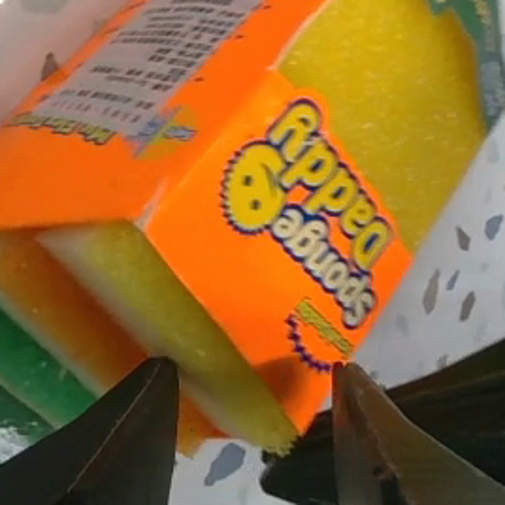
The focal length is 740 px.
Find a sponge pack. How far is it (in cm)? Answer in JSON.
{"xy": [215, 195], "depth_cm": 12.6}
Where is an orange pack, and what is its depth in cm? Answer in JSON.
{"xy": [174, 129], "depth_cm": 12.8}
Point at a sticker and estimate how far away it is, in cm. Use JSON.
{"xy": [132, 76], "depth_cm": 14.6}
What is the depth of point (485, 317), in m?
0.380
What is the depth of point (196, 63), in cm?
13.9
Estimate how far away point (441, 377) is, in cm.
16.9
